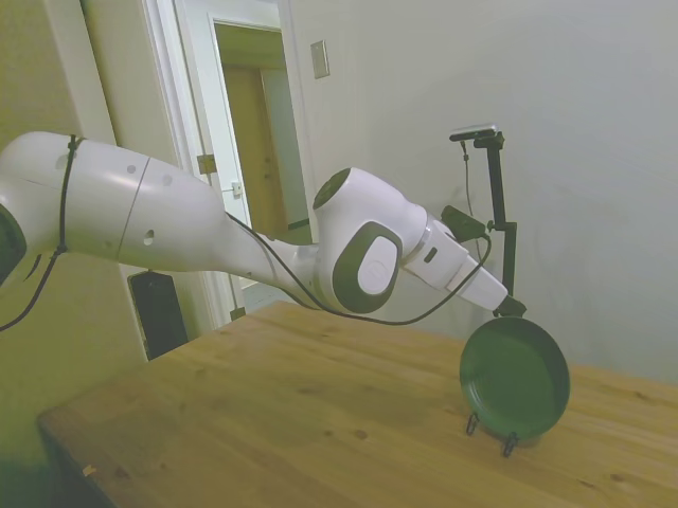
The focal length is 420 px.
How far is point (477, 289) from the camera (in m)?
0.511
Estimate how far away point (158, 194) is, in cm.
38.0
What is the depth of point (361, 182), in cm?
49.7
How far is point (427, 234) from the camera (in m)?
0.532
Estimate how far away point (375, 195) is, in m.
0.501
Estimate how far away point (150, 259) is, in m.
0.397
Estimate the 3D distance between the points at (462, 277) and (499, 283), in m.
0.047
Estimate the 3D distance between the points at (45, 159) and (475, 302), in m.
0.470
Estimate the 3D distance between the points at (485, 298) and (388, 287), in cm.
12.9
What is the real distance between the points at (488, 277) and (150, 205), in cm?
38.4
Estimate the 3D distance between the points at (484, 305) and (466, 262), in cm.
5.9
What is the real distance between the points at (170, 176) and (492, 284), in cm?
38.4
